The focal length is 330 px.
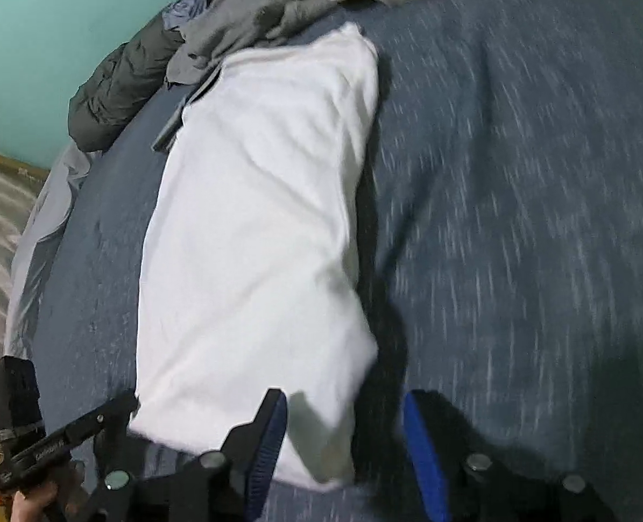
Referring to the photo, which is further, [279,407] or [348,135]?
[348,135]

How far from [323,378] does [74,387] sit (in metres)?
0.52

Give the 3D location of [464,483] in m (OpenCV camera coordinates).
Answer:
(0.034, 0.052, 0.061)

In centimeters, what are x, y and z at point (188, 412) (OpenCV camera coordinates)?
(-8.0, 8.5, 16.9)

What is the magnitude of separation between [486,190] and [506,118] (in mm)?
49

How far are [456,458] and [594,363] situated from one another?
6.2 centimetres

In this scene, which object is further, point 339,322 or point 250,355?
point 250,355

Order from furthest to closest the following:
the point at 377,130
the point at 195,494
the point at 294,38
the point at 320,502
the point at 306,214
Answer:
the point at 294,38 > the point at 377,130 > the point at 306,214 > the point at 320,502 > the point at 195,494

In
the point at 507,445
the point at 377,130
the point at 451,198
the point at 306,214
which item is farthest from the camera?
the point at 377,130

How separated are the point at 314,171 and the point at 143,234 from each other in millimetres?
284

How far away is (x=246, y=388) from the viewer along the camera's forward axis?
146mm

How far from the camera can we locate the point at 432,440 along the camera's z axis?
0.08m

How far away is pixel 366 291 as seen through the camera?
15.3cm

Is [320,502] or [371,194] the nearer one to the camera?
[320,502]

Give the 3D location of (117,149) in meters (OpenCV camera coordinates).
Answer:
(-0.581, -0.342, 0.787)

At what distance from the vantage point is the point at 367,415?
0.13 metres

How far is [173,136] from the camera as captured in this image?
41.8cm

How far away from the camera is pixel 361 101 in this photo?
0.20 meters

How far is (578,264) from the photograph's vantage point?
0.322 feet

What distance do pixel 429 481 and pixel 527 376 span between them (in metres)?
0.06

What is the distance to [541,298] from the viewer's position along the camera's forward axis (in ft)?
0.34

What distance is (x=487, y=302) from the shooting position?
0.379 feet

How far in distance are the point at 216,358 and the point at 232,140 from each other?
167 millimetres
